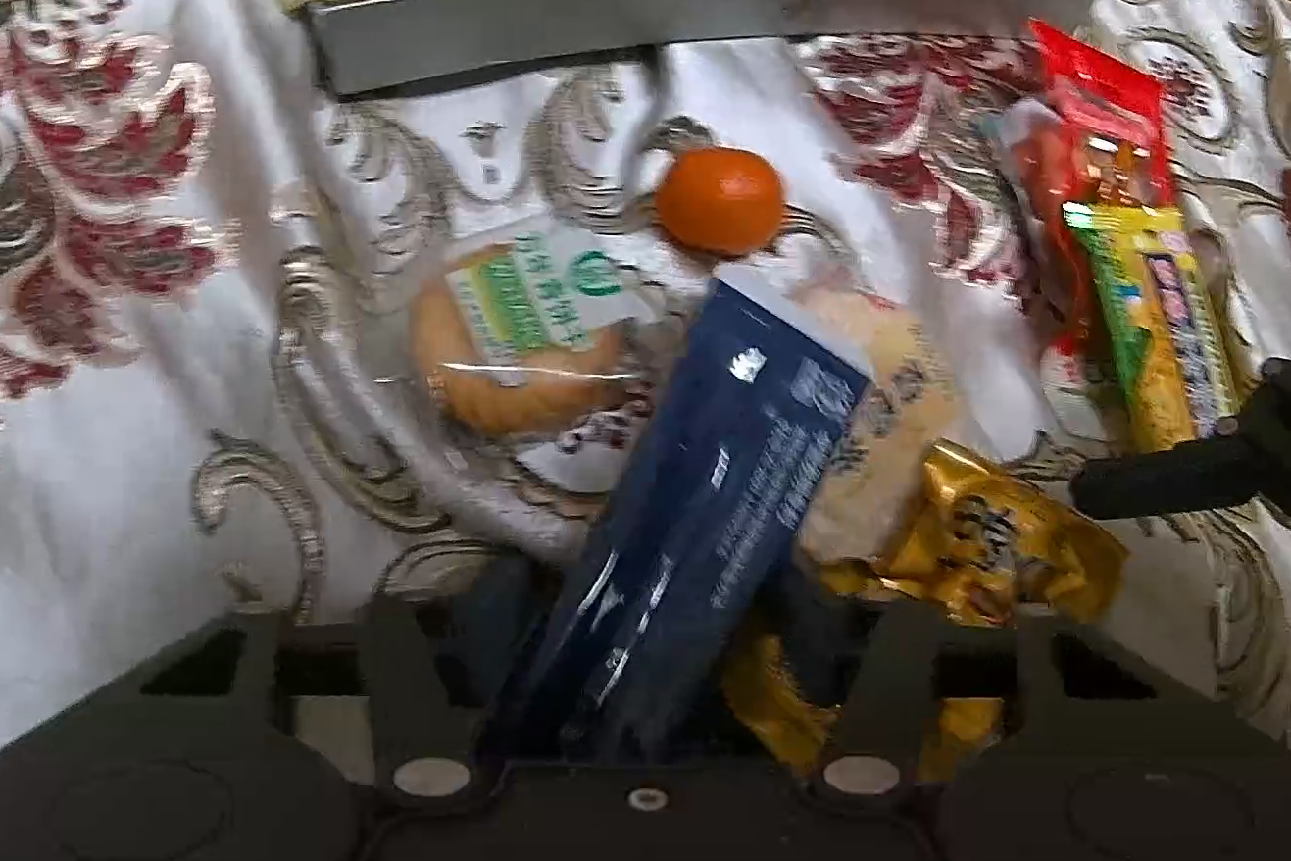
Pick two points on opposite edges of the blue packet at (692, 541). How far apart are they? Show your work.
True size ~ 3.3 cm
Edges: (609, 499), (764, 578)
Apparent size = sqrt((764 - 609)**2 + (578 - 499)**2) = 174 px
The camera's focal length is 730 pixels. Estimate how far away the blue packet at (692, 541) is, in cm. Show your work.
Depth = focal length * true size / apparent size = 730 * 3.3 / 174 = 13.8 cm
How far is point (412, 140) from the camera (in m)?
0.230
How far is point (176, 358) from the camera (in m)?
0.145
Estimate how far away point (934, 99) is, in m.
0.254
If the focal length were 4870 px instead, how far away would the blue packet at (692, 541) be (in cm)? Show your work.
Depth = focal length * true size / apparent size = 4870 * 3.3 / 174 = 92.4 cm
